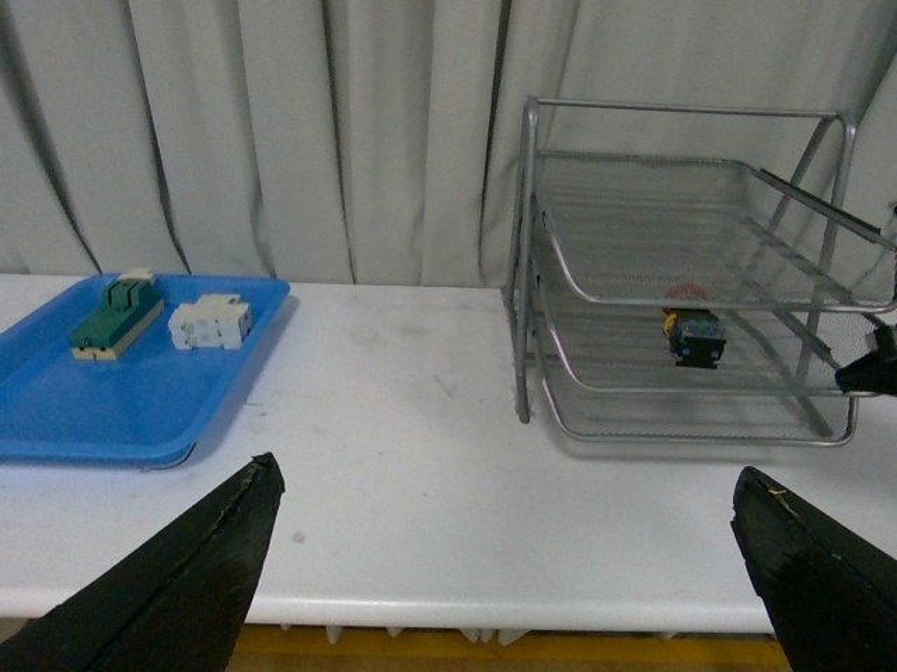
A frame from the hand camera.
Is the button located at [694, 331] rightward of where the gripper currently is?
Yes
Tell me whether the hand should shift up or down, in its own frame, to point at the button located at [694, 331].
down
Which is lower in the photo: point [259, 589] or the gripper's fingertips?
Point [259, 589]
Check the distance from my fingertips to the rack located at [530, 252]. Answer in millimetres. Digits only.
416
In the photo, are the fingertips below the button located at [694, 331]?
Yes
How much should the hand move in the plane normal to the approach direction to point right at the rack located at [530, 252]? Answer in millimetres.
right by 65, down by 109
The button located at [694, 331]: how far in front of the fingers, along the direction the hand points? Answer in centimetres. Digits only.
35.0
